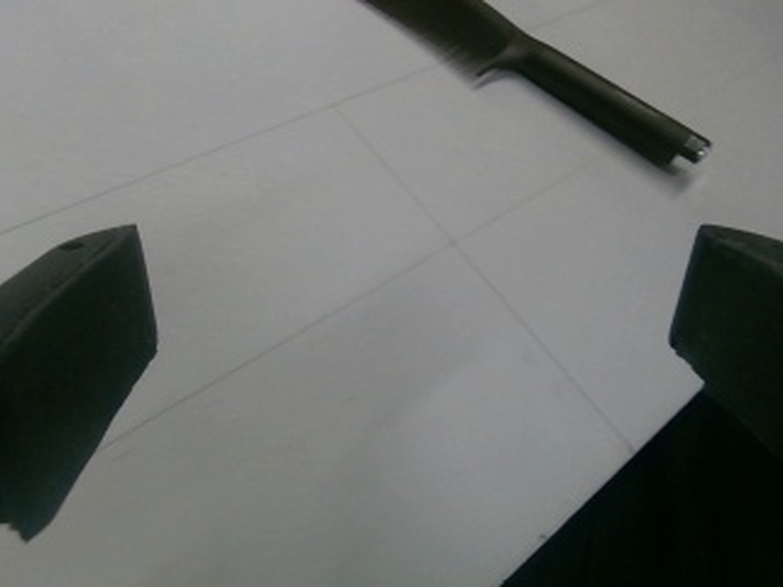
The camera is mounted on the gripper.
Operator: How far does the long handle lie from the point of view of this shot? Use a full sentence.
Robot: The estimated depth of the long handle from the camera is 26.3 centimetres.
Operator: Work out how long the long handle is. Use a full sentence.
Robot: The span of the long handle along its longest direction is 10.8 centimetres.
